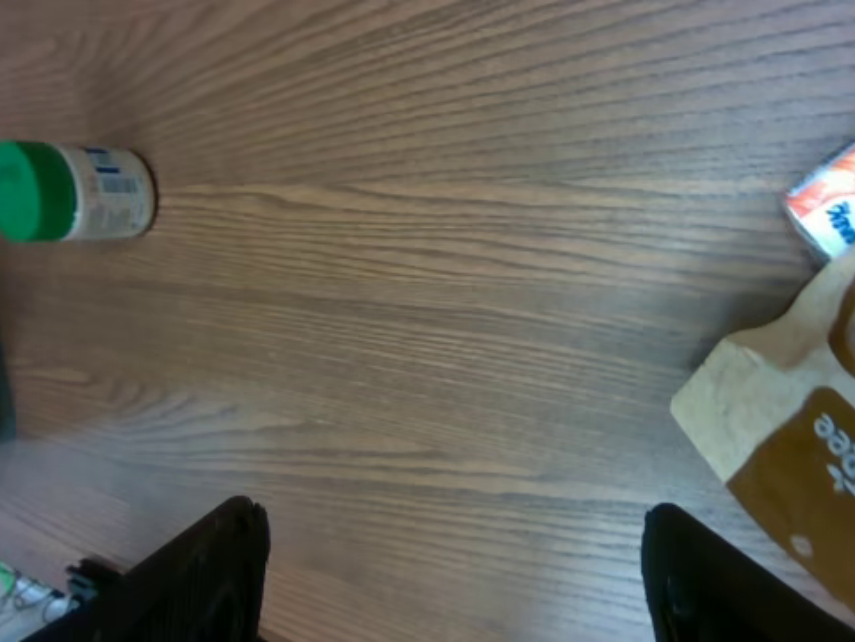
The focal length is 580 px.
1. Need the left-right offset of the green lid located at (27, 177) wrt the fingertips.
Estimate: 0.283 meters left.
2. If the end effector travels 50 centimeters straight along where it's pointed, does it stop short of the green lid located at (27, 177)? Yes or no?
No.
